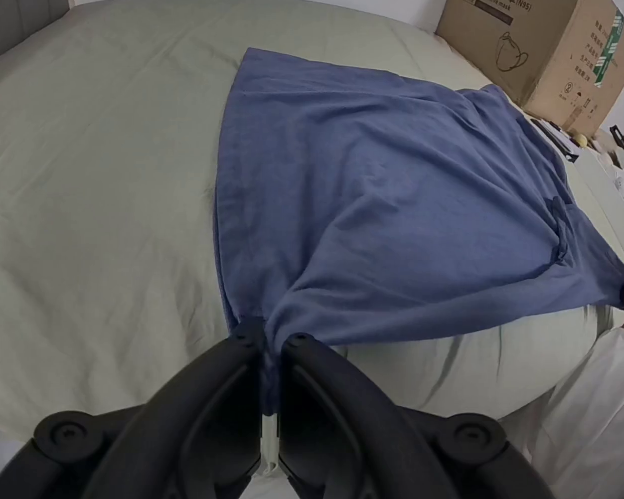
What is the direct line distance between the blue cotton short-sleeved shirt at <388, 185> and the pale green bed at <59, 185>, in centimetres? 32.3 centimetres
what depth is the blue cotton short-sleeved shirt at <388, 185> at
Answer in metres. 0.271 metres
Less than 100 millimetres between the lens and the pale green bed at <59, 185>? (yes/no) No
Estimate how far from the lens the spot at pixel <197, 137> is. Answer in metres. 0.262 metres
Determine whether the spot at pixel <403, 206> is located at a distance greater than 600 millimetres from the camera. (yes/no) No
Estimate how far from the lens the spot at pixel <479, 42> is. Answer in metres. 0.702 metres
